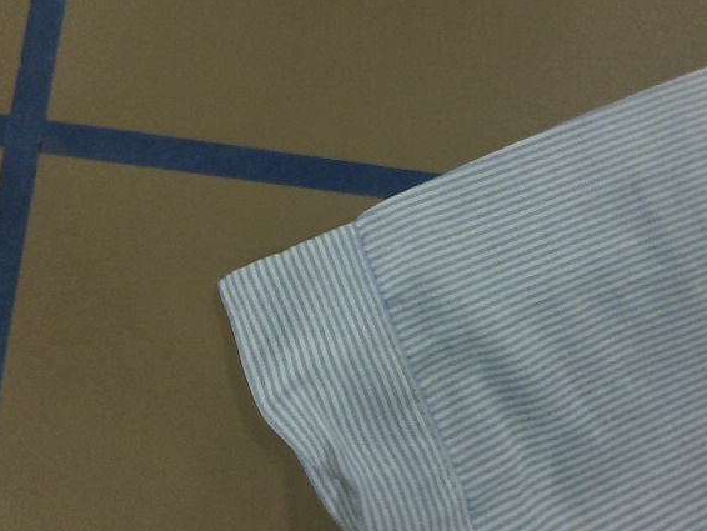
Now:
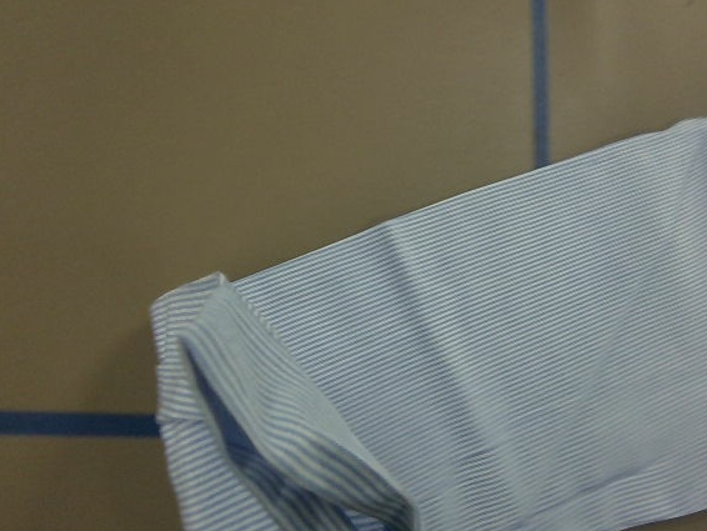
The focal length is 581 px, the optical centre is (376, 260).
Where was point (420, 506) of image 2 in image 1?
out of view
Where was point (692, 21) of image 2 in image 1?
out of view
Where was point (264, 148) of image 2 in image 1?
out of view
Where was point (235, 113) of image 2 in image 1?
out of view
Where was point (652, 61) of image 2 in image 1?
out of view
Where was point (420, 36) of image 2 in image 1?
out of view
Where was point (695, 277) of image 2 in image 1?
out of view
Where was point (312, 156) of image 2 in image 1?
out of view
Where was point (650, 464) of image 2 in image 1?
out of view
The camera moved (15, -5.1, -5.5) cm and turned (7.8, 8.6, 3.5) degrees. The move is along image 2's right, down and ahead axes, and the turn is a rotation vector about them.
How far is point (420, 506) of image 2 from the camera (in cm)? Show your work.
In image 1: out of view, so can't triangulate
Estimated depth ≈ 26.2 cm
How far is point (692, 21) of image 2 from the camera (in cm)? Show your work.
In image 1: out of view, so can't triangulate
Estimated depth ≈ 37.4 cm
